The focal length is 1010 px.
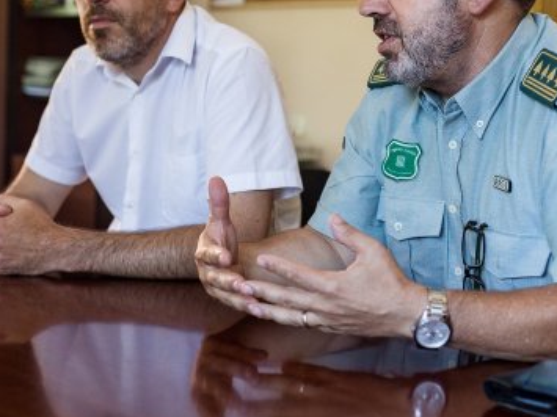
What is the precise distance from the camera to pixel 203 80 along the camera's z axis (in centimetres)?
212

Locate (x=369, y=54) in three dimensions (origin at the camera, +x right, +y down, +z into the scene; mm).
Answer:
(352, -599, 3878)

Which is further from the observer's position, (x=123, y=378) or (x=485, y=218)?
(x=485, y=218)

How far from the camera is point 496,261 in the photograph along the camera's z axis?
4.77 ft

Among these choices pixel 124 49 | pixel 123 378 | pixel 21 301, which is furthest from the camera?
pixel 124 49

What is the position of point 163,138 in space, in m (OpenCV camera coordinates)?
(-0.24, -0.15, 2.19)

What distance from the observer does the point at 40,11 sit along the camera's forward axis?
4720 mm

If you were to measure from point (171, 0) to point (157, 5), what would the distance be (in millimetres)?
45

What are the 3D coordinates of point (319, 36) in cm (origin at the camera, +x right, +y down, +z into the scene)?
(17, -70, 409)

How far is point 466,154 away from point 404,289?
39cm

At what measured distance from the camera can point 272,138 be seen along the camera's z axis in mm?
2023

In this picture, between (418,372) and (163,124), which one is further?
(163,124)

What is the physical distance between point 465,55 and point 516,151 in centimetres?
19

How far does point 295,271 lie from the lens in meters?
1.23

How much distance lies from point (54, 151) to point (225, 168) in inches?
21.2

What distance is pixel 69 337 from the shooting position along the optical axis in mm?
1264

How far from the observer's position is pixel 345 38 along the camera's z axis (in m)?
3.98

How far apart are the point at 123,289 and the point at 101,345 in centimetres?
37

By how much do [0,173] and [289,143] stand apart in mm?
3155

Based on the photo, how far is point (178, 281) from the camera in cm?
169

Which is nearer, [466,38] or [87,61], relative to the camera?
[466,38]

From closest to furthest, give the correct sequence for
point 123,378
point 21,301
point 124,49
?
point 123,378, point 21,301, point 124,49

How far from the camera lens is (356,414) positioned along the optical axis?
97 centimetres
